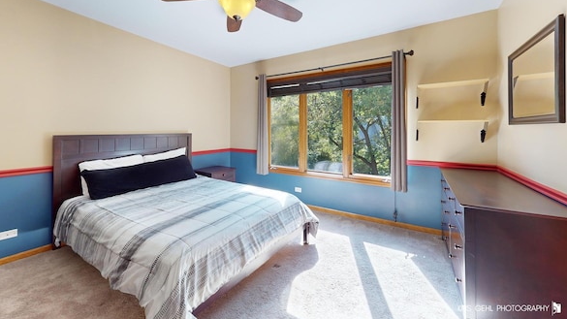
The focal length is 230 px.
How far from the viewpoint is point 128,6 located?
7.93ft

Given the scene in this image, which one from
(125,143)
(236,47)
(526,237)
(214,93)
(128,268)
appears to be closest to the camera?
(526,237)

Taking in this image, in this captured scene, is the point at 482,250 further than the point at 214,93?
No

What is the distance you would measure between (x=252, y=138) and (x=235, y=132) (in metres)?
0.47

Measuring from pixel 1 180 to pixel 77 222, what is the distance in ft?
2.90

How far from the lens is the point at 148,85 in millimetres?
3326

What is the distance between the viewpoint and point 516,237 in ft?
4.20

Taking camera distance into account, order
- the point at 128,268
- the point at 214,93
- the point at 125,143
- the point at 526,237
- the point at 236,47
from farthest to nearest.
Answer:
the point at 214,93 → the point at 236,47 → the point at 125,143 → the point at 128,268 → the point at 526,237

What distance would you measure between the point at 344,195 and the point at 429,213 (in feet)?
3.61

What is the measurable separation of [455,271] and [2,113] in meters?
4.31

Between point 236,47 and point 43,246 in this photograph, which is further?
point 236,47

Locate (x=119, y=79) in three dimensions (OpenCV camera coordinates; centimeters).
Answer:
(-216, -106, 299)

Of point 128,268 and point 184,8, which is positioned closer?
point 128,268

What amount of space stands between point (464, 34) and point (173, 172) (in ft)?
13.0

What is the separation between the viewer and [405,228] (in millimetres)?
3175

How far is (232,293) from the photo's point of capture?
1909 mm

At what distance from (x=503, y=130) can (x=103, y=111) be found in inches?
178

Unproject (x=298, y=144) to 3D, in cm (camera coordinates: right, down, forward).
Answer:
(24, -26, 408)

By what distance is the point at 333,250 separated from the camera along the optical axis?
2596 millimetres

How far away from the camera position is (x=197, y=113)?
161 inches

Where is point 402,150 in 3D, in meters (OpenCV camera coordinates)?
(1.50, -0.12, 2.99)

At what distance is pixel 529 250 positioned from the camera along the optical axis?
1.25 m

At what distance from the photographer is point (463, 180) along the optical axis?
2.11m
